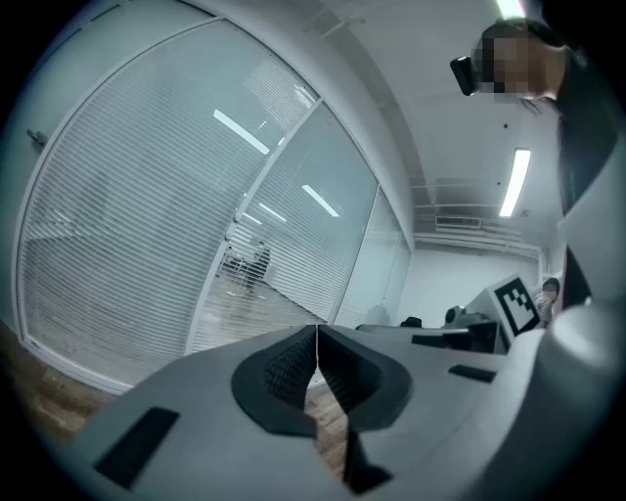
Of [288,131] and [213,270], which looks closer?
[213,270]

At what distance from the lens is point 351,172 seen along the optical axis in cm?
126.1

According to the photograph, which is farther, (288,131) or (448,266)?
(448,266)

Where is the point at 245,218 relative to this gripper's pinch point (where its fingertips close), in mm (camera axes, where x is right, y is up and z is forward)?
(-359, 218, 601)

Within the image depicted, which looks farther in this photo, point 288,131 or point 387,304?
point 387,304

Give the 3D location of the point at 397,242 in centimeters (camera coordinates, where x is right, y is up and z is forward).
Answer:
(138.7, 14.2, 226.3)

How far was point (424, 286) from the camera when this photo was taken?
106.33 inches

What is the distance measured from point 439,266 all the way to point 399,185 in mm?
2049

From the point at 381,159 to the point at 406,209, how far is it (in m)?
1.253

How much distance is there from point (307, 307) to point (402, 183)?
253.5 cm

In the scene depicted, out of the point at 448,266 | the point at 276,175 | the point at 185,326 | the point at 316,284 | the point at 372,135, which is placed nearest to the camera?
the point at 185,326

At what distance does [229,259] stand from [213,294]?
18.8cm

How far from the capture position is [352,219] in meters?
1.327

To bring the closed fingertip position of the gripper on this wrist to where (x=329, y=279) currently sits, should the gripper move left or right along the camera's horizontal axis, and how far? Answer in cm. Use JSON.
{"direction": "right", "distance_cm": 11.4}

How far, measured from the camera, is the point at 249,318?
30.10 inches

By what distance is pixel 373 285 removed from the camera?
175.4 centimetres

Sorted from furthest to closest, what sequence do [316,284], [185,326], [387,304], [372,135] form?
[387,304]
[372,135]
[316,284]
[185,326]

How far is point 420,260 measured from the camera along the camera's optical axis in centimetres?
295.8

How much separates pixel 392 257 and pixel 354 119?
1924 mm

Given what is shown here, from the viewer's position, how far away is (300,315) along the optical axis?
40.04 inches

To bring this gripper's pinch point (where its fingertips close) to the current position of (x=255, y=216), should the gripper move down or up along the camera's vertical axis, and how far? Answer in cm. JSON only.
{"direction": "up", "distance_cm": 23.5}

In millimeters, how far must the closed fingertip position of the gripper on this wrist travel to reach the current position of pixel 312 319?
1104

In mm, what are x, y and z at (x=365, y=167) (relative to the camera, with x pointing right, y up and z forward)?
(545, 885, 1406)

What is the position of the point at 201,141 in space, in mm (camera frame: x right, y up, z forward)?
(-530, 517, 500)

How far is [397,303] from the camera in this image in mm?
2710

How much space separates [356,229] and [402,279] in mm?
2093

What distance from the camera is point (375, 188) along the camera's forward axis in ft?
5.172
